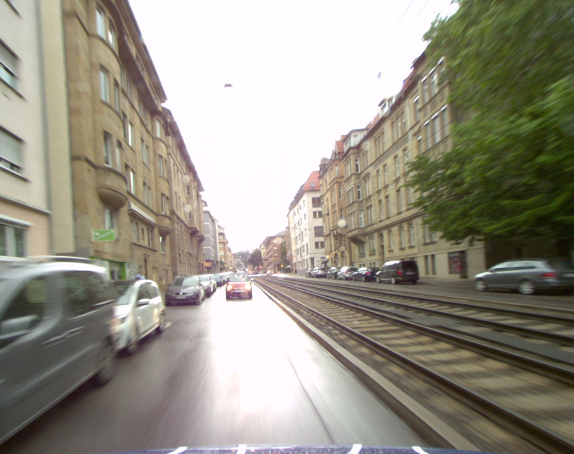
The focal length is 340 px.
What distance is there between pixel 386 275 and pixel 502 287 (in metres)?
12.3

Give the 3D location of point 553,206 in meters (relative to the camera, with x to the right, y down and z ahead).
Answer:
(9.82, -0.60, 14.47)

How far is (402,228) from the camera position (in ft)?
121

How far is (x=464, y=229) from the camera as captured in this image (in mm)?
18399

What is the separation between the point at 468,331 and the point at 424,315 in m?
2.69

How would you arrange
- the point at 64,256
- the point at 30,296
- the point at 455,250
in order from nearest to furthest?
the point at 30,296 < the point at 64,256 < the point at 455,250

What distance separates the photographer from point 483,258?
972 inches

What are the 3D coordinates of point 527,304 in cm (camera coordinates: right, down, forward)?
(748, 254, 1162)

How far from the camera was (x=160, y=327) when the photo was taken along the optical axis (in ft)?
27.3

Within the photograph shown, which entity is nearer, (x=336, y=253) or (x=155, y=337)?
(x=155, y=337)

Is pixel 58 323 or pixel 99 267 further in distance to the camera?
pixel 99 267

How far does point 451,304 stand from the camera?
39.0 ft

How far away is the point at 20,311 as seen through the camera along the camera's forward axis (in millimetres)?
4668

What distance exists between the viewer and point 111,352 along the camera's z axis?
4660mm

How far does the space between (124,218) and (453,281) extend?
72.5 ft

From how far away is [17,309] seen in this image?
4.61 m

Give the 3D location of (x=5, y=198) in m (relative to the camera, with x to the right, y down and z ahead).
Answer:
(-8.29, -0.87, 9.17)

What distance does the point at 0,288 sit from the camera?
2840 mm

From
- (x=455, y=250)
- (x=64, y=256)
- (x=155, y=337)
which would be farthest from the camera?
(x=455, y=250)

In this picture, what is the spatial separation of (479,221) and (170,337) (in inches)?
615

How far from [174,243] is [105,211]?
722 inches

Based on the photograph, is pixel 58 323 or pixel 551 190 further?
pixel 551 190

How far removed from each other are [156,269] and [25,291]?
2339cm
